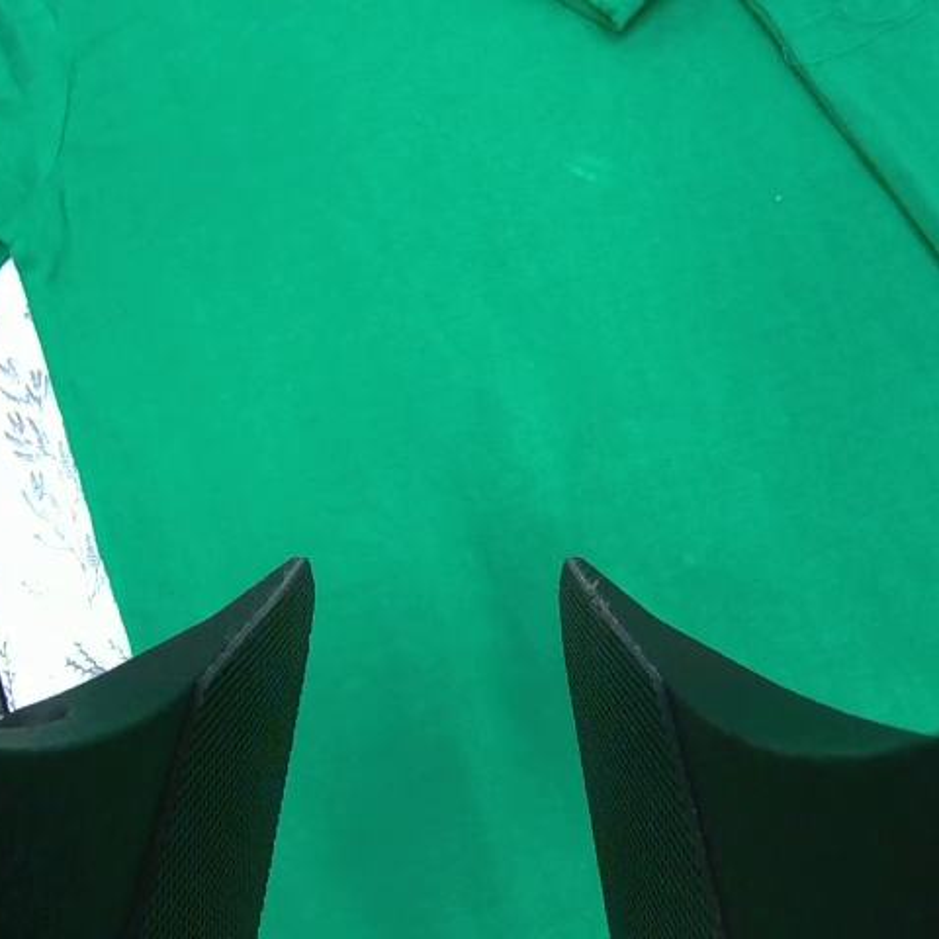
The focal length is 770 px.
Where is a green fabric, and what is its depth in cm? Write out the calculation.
Location: (437, 298)
Endpoints: (110, 570), (825, 112)
Apparent size = √((825 − 110)² + (570 − 112)²) = 849 px
Real size ≈ 28.5 cm
Depth = focal length × real size / apparent size = 770 × 28.5 / 849 = 25.8 cm
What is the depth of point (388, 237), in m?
0.269
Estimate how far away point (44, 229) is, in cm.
30.3
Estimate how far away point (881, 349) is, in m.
0.227
